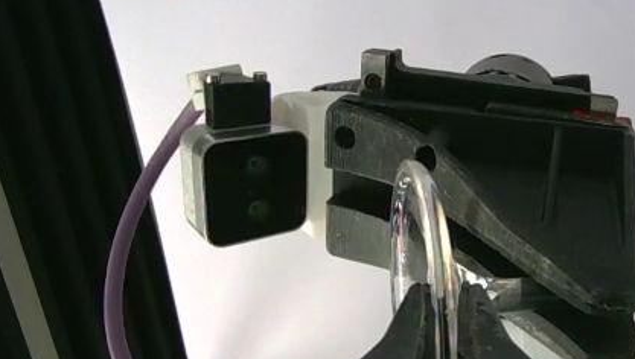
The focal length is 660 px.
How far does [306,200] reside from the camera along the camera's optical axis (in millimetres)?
267

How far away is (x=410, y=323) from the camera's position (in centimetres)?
11.0

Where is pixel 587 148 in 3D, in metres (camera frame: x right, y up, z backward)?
(0.085, 0.010, -0.199)

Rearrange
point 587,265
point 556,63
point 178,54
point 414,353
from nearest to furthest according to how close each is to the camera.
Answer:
point 414,353 → point 587,265 → point 556,63 → point 178,54

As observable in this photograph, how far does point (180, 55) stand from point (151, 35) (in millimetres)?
39

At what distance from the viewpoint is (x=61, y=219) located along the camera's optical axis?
7.446 ft

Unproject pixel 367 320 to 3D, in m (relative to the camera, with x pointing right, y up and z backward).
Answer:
(0.065, -0.179, -0.837)

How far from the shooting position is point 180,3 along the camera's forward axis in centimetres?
78.7

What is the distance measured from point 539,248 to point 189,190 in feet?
0.47

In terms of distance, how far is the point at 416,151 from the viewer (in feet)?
0.66

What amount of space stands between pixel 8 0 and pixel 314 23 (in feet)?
5.78

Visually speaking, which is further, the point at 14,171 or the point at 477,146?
the point at 14,171

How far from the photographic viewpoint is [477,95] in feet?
0.74

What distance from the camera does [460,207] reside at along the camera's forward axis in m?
0.19

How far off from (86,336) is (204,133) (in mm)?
2321

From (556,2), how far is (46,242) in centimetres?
199.3

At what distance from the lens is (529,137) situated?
0.668ft

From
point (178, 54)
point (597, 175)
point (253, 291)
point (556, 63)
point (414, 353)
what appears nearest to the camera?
point (414, 353)

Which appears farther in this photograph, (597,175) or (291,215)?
(291,215)

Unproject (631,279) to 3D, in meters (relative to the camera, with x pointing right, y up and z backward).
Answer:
(0.076, -0.024, -0.148)

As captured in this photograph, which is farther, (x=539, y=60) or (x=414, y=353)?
(x=539, y=60)

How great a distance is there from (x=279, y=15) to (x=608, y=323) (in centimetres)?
64.4

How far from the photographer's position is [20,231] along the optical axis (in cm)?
217.7
